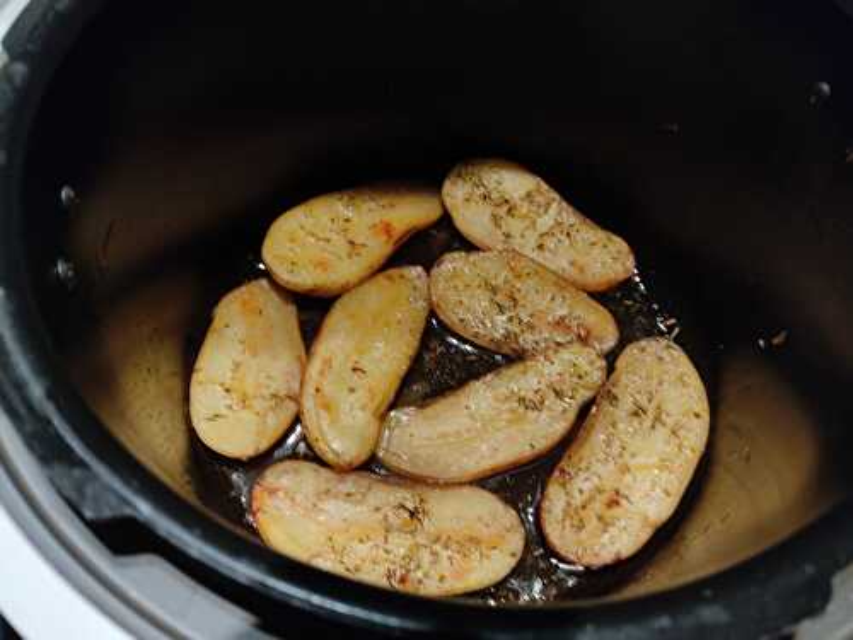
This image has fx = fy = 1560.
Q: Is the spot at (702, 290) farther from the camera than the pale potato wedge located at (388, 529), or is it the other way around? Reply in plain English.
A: The spot at (702, 290) is deeper.
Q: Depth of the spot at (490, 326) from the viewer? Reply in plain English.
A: About 23.4 inches from the camera.
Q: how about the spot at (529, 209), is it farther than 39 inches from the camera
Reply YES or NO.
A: NO
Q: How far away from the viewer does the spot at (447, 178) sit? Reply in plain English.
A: Roughly 24.8 inches from the viewpoint.
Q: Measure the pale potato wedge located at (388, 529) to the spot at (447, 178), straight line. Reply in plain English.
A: They're about 6.6 inches apart.
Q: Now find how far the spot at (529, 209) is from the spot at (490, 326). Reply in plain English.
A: My estimate is 2.2 inches.
